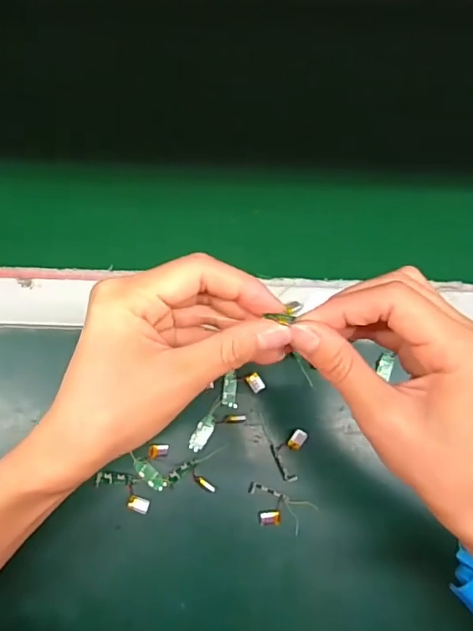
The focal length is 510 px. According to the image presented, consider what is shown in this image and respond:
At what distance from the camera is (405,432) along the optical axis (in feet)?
0.75

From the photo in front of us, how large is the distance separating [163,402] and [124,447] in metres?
0.03

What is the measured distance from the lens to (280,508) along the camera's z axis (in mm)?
386

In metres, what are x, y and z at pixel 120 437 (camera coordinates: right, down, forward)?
(-0.050, 0.053, 0.216)

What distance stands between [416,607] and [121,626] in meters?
0.21

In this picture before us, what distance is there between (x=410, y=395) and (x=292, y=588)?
22.6cm

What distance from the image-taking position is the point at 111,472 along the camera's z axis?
1.248 ft

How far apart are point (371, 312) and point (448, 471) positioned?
0.07 meters

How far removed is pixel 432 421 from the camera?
0.736 ft

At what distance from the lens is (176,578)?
37.4cm

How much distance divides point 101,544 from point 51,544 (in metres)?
0.04

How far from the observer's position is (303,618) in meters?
0.38

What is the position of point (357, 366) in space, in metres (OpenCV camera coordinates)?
(0.053, 0.024, 0.236)

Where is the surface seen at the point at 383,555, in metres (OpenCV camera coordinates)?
(0.105, 0.176, 0.381)

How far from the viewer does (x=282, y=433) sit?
0.40 meters

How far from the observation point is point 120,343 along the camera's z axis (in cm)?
21.5

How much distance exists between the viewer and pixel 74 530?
14.59 inches
